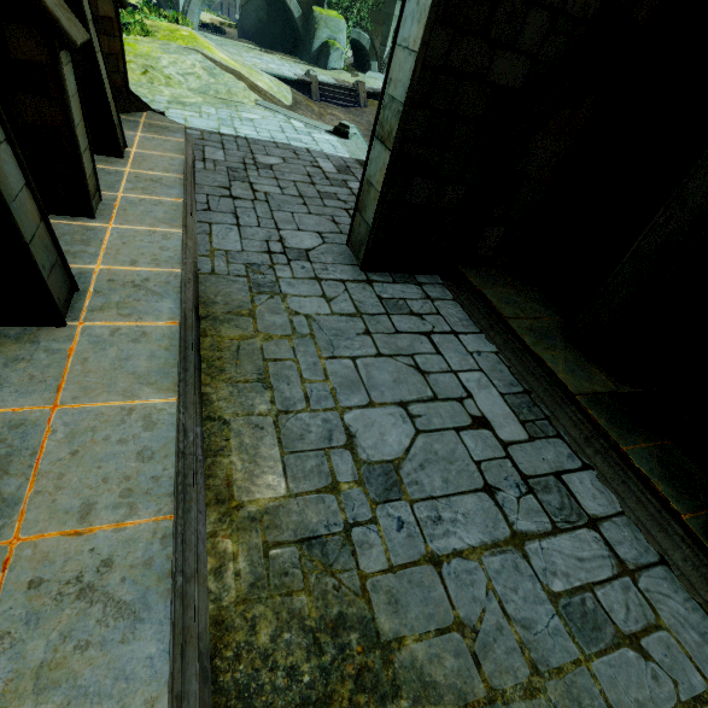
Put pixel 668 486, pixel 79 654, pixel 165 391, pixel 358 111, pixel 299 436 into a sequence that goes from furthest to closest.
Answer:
pixel 358 111
pixel 668 486
pixel 299 436
pixel 165 391
pixel 79 654

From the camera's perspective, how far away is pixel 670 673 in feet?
9.80

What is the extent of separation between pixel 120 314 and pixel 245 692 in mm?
3635

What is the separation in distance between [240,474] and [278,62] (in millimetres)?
29374

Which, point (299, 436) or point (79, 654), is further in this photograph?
point (299, 436)

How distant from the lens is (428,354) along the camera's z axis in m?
5.38

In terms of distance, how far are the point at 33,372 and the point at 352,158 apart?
1089 centimetres

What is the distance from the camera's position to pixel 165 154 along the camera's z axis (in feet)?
26.0

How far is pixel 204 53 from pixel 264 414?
60.2 ft

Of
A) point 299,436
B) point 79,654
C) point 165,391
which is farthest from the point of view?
point 299,436

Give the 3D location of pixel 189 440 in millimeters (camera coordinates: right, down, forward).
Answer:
(-1485, 794, 3436)

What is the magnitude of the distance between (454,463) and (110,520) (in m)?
3.10

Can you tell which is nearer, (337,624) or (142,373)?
(337,624)

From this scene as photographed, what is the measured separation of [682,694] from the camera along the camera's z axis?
2.90m

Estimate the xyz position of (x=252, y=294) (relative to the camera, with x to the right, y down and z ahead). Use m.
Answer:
(-1.44, -0.83, 5.47)

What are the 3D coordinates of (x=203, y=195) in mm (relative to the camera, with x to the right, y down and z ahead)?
(-2937, -3061, 7546)

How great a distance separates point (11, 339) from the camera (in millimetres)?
3549

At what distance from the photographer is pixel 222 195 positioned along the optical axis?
7756mm

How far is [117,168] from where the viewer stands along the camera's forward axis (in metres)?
6.92

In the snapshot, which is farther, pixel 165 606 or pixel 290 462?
pixel 290 462

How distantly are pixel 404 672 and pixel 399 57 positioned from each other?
6.77 metres

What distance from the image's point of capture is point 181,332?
432 centimetres

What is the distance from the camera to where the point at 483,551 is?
3383mm
